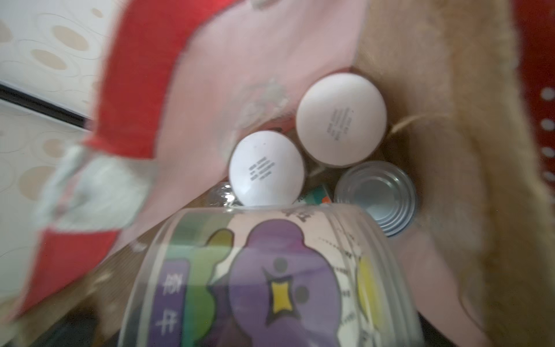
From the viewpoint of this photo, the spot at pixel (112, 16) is three hundred ninety-two millimetres away.
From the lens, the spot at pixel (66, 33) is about four hundred nineteen millimetres away.
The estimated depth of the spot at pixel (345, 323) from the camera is fifty millimetres.
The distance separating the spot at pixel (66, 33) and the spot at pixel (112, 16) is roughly one hundred twenty-eight millimetres.
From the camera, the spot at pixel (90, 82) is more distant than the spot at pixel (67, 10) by one hundred sixty-four millimetres.
